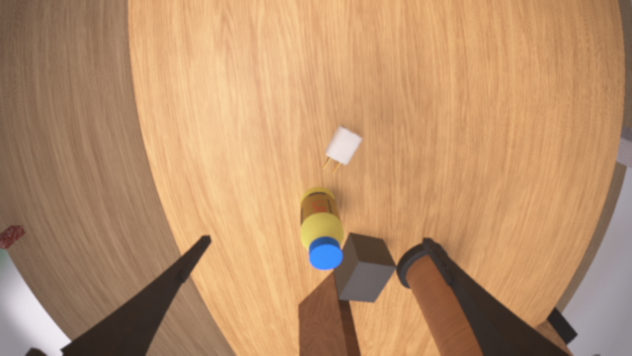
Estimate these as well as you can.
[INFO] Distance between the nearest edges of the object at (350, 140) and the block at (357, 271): 3.7 in
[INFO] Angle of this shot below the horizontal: 68°
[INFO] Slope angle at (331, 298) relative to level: 90°
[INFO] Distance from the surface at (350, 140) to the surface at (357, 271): 6.1 in
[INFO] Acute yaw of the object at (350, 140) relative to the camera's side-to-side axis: 62°
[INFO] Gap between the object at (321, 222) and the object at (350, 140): 1.0 in
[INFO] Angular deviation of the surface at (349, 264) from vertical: 0°
